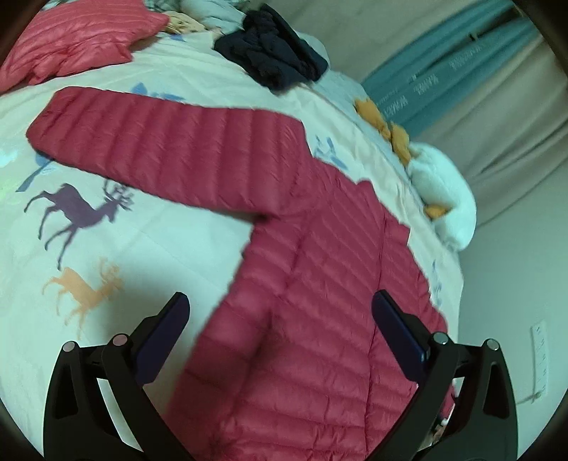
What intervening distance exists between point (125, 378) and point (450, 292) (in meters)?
0.977

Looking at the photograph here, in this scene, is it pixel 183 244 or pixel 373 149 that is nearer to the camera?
pixel 183 244

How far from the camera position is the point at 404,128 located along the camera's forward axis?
1070mm

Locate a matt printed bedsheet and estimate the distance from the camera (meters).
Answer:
(149, 255), 0.169 meters

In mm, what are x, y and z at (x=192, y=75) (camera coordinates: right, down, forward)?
(-175, -307, 327)

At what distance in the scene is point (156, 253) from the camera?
0.174m

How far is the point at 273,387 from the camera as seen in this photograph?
0.513ft

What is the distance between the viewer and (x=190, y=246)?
19.9 cm

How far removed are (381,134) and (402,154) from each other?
150 millimetres

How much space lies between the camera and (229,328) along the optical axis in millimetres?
166

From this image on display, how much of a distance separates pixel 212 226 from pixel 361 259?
23.7cm

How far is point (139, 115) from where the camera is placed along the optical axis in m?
0.192

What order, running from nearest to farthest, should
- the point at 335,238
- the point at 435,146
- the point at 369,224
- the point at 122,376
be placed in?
the point at 122,376 → the point at 335,238 → the point at 369,224 → the point at 435,146

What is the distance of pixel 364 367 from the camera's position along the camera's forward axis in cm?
21.7

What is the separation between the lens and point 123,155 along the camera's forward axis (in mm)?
172

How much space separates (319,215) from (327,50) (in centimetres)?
123.6

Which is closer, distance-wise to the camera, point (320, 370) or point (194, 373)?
point (194, 373)

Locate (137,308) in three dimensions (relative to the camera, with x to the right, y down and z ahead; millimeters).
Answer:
(-118, 64, 141)
